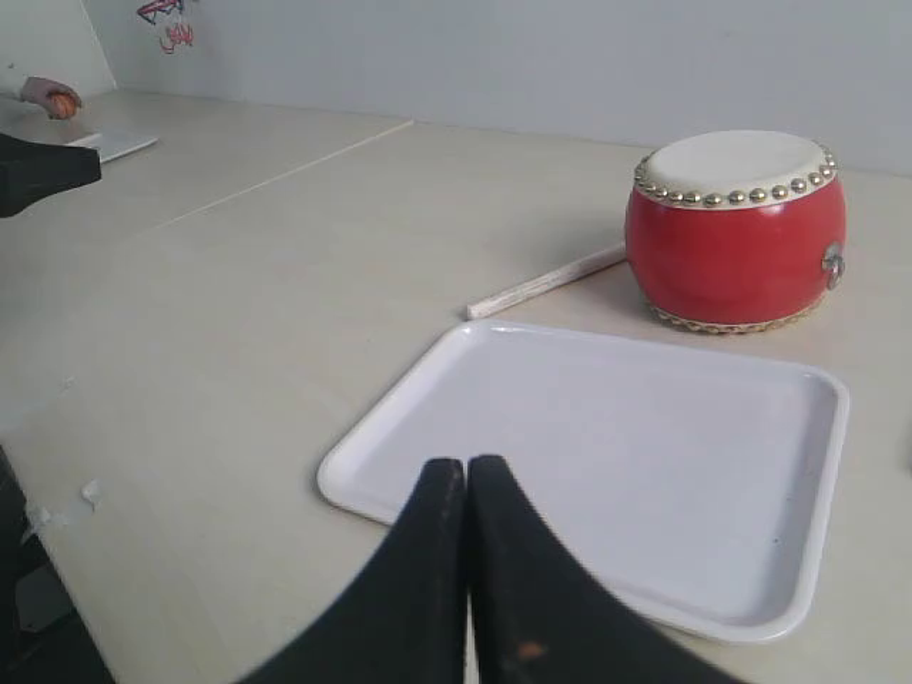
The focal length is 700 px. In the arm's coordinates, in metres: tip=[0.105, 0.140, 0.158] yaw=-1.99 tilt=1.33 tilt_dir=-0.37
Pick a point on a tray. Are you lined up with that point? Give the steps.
Tray: at (679, 466)
Where the gripper would land if lowered straight down: below the image
Offset right in the image ≈ 0.089 m
Offset up in the image ≈ 0.188 m
Image right, in the arm's axes = (cos(yaw), sin(yaw)) = (cos(-1.99), sin(-1.99)) = (-0.407, -0.913)
Image up, in the arm's axes = (-sin(yaw), cos(yaw)) = (0.913, -0.407)
Move = offset right · image right + offset up · image up = 0.089 · (-0.407, -0.913) + 0.188 · (0.913, -0.407) = (0.135, -0.158) m
Target = tip + move = (0.105, 0.140) + (0.135, -0.158) = (0.240, -0.018) m
Distance to move = √(0.135² + (-0.158)²) = 0.208 m
Lined up (within 0.02 m)? 0.208 ≥ 0.02, so no
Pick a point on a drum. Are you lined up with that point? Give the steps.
Drum: at (736, 227)
Where the gripper would land if lowered straight down: below the image
Offset right in the image ≈ 0.151 m
Offset up in the image ≈ 0.304 m
Image right, in the arm's axes = (cos(yaw), sin(yaw)) = (cos(-1.99), sin(-1.99)) = (-0.407, -0.913)
Image up, in the arm's axes = (-sin(yaw), cos(yaw)) = (0.913, -0.407)
Move = offset right · image right + offset up · image up = 0.151 · (-0.407, -0.913) + 0.304 · (0.913, -0.407) = (0.216, -0.262) m
Target = tip + move = (0.105, 0.140) + (0.216, -0.262) = (0.321, -0.122) m
Distance to move = √(0.216² + (-0.262)²) = 0.340 m
Lined up (within 0.02 m)? 0.340 ≥ 0.02, so no
